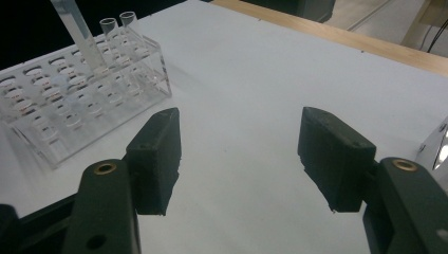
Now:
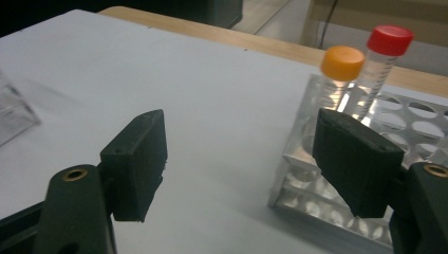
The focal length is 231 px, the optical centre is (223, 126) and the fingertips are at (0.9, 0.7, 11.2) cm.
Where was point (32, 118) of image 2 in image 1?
[167, 90]
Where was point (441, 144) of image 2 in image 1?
out of view
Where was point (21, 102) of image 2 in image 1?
[165, 75]
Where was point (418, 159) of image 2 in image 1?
out of view
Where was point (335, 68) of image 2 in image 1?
out of view
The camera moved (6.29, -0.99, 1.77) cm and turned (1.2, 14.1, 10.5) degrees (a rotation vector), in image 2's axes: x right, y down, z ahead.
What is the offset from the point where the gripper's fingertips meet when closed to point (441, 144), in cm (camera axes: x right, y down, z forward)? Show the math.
In image 1: out of view, so can't triangulate
Depth by eye ≈ 14.9 cm
Right of the camera ≈ 14.2 cm
Down from the camera ≈ 1.1 cm
Offset = (right, down, depth) - fingertips = (14.2, 1.1, 14.9) - (0.9, 0.7, 11.2) = (13.3, 0.4, 3.7) cm
Between the fingers? no
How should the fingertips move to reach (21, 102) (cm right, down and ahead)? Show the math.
In image 1: (165, 75)
Lens distortion: small
Corrected for the turn = (165, 75) rotated by (-1.2, -14.1, -10.5) degrees = (91, 93)
Disparity in x = 91 - 21 = 70 px
Pixels from centre = 91 - 223 = -132 px
Depth = (focal length × move right - pixels from centre × move ahead) / disparity = (231 × 6.29 - (-132) × 1.77) / 70 = (1452.99 - (-233.64)) / 70 = 1686.63 / 70 = 24.1 cm
Right of the camera ≈ -21.4 cm
Down from the camera ≈ -2.6 cm
Offset = (right, down, depth) - fingertips = (-21.4, -2.6, 24.1) - (0.9, 0.7, 11.2) = (-22.3, -3.3, 12.9) cm
Between the fingers? no
